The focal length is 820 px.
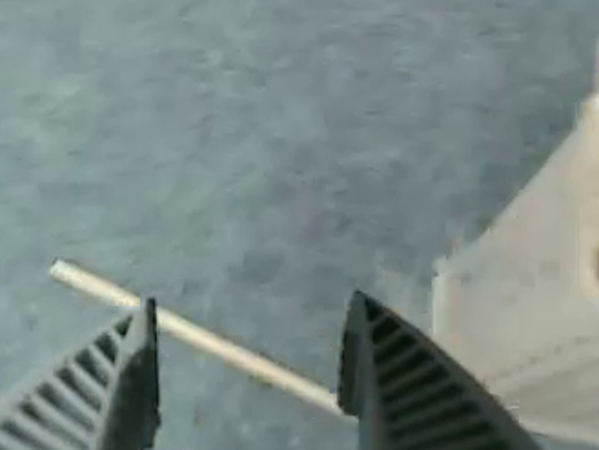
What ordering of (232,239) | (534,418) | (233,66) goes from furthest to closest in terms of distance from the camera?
(233,66) > (232,239) > (534,418)

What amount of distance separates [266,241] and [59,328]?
0.335 feet

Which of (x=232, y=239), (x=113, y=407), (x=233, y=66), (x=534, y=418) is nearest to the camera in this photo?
(x=113, y=407)

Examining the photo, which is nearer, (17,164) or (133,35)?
(17,164)

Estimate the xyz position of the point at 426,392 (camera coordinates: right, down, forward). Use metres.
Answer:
(0.016, 0.021, 0.108)

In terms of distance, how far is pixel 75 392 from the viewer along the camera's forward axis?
105 mm

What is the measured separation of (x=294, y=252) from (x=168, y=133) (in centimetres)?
8.6

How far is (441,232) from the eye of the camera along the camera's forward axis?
1.303ft

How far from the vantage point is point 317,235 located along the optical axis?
1.275 feet

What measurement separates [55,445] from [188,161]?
307 millimetres

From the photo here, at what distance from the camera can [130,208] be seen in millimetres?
382

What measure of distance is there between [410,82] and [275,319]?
0.145 m

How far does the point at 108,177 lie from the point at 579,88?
0.245 m

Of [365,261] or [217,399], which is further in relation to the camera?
[365,261]

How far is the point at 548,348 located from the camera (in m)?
0.265

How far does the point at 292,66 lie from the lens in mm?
422

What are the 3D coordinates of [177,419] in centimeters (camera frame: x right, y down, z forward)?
(-5.2, 8.3, 34.9)

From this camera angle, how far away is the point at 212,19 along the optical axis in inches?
16.79

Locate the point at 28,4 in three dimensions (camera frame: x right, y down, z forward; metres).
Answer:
(-0.142, -0.115, 0.417)

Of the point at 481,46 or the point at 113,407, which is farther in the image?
the point at 481,46

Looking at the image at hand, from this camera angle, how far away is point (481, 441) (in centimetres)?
9.8

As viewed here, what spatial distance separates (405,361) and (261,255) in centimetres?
26.9

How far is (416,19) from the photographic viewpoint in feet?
1.448
